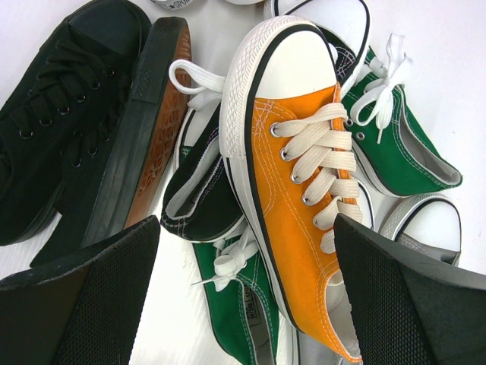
Vertical direction in the photo, the black shoe at pixel (70,89) to the all-black shoe at pixel (114,165): down.
If the all-black shoe at pixel (114,165) were picked up and set down at the green shoe at pixel (400,161), it would have traveled across the image to the right.
From the jaws, the black shoe at pixel (70,89) is off to the left as seen in the photo.
